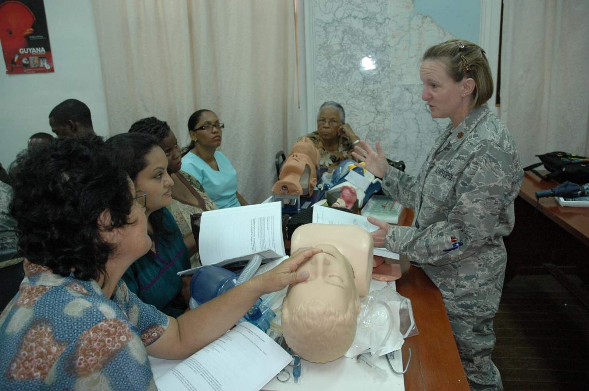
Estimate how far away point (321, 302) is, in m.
1.11
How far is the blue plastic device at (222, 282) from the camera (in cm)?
141.6
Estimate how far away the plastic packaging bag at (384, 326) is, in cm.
127.9
